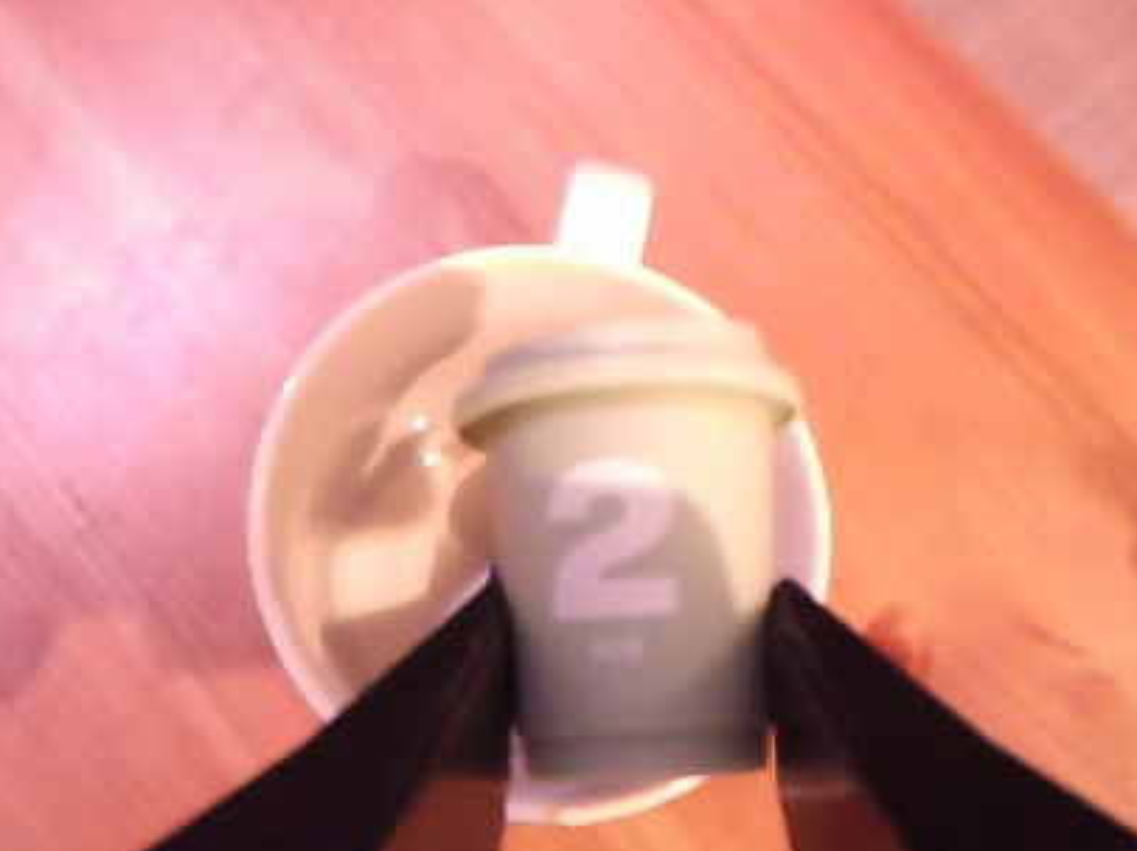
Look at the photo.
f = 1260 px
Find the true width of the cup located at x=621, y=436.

The estimated width of the cup located at x=621, y=436 is 27 mm.

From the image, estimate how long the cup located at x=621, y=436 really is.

The longest visible dimension of the cup located at x=621, y=436 is 41 mm.

